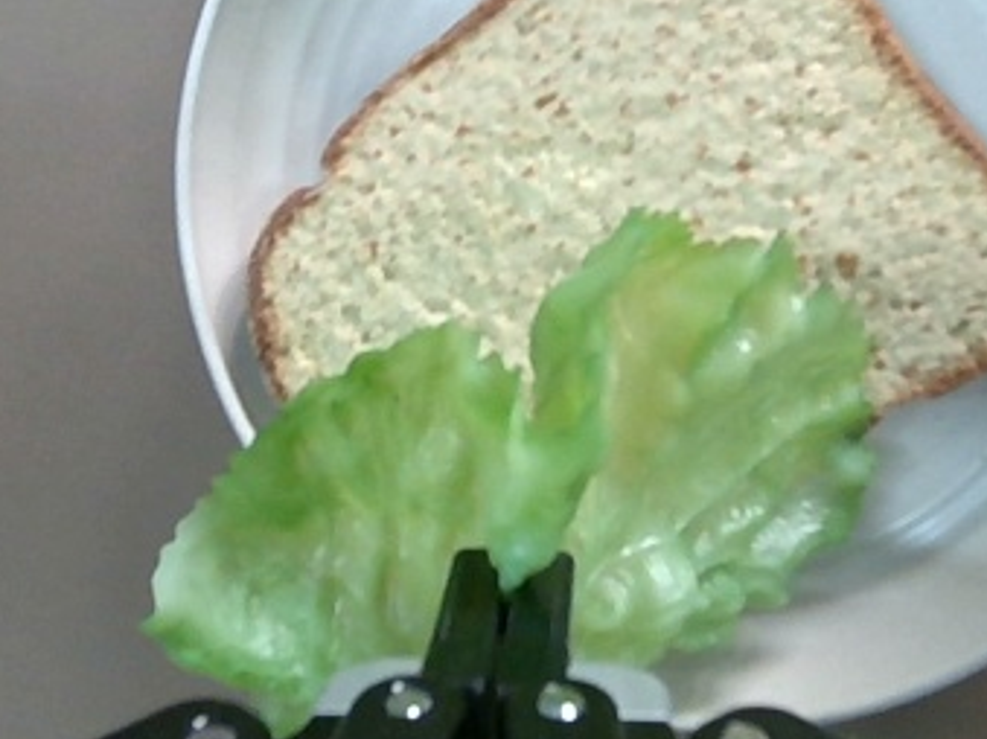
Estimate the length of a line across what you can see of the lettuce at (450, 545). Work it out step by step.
True size ≈ 10.1 cm
Edges: (206, 674), (861, 330)
Size in pixels = √((861 - 206)² + (674 - 330)²) = 740 px
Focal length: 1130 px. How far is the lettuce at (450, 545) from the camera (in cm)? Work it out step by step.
Distance from the camera = focal length · true size / size in pixels = 1130 · 10.1 / 740 = 15.4 cm
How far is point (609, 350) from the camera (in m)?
0.15
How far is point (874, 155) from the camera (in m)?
0.20
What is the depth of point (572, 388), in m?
0.15
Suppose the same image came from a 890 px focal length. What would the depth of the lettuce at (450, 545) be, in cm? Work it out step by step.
Distance from the camera = focal length · true size / size in pixels = 890 · 10.1 / 740 = 12.1 cm
